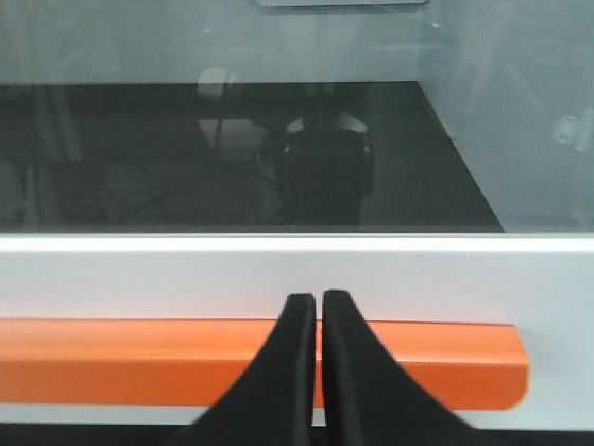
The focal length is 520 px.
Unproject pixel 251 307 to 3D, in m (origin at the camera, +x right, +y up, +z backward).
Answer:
(-0.019, -0.034, -0.218)

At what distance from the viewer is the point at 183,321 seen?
22.2 cm

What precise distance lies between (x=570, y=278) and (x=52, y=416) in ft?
0.773

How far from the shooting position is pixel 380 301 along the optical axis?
0.699 ft

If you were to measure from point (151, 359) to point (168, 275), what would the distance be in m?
0.032

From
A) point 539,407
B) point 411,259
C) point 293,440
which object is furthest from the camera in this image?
point 539,407

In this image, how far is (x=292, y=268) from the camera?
0.678 feet

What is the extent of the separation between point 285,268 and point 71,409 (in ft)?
0.417

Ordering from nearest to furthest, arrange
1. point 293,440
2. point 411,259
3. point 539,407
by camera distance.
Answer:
1. point 293,440
2. point 411,259
3. point 539,407

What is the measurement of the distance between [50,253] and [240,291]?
0.241 ft

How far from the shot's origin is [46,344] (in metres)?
0.215

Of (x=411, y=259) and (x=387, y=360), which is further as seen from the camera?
(x=411, y=259)

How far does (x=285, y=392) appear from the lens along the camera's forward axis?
77 millimetres

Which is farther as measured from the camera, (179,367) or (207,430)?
(179,367)

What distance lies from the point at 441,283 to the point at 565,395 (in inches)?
3.38

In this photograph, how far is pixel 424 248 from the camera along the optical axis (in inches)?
7.84

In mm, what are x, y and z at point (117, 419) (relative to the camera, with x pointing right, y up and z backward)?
(-84, -92, -256)

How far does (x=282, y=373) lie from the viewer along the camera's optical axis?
0.083 meters

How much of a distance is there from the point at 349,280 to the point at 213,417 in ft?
0.456

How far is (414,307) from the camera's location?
0.701ft

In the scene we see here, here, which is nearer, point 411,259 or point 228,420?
point 228,420

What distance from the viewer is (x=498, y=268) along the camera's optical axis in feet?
0.661

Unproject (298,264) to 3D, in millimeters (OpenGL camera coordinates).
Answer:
(0, -16, -206)
